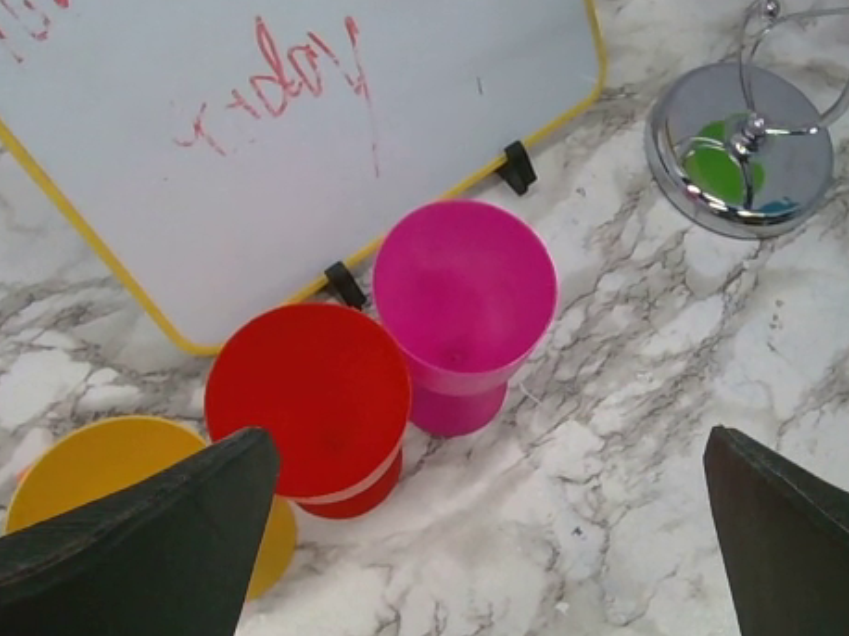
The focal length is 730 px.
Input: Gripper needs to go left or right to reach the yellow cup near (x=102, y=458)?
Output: left
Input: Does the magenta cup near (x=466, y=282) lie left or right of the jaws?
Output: left
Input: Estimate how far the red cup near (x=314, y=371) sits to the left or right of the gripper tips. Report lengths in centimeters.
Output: left by 9.3
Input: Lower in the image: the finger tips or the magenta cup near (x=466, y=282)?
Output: the finger tips
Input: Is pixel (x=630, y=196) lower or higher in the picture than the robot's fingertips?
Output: higher
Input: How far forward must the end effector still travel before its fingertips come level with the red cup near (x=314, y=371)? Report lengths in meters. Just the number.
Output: 0.135
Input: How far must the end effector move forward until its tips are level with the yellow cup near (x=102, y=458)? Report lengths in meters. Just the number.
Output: 0.076
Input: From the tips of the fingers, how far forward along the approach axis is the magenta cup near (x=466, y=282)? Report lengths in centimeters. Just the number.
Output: 20.2
